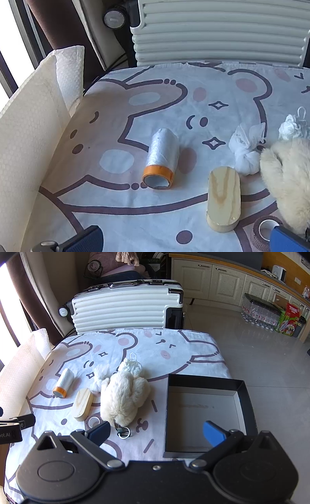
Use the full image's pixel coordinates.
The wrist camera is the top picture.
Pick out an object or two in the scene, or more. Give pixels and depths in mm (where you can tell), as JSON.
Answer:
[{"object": "knotted white cloth", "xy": [247, 147], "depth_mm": 356}, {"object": "oval wooden block", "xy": [224, 198], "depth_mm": 312}, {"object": "small tape ring", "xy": [265, 229]}, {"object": "cream fluffy keychain", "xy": [302, 183], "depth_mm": 263}, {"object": "ribbed white suitcase", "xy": [231, 23], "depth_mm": 520}, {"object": "bear-print cloth", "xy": [221, 98], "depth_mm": 498}]

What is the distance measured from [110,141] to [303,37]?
492 millimetres

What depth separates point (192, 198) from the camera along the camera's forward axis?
34.6cm

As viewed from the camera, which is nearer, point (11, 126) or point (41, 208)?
point (11, 126)

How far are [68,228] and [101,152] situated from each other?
0.15 metres

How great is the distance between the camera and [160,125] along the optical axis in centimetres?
46.5

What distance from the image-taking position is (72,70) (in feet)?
1.71

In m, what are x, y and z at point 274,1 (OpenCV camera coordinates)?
(0.244, -0.284, 0.462)

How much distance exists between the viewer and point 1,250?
0.08m

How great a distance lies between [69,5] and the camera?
1.601ft

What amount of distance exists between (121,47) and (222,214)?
514 mm

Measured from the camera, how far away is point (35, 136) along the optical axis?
1.325ft

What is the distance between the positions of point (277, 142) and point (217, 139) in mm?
104

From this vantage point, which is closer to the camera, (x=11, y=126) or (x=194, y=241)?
(x=194, y=241)

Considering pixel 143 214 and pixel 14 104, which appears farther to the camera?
pixel 14 104

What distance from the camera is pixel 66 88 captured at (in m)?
0.54

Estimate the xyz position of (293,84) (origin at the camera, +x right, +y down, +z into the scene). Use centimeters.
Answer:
(30.4, -10.5, 50.6)

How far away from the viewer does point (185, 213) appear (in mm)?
330
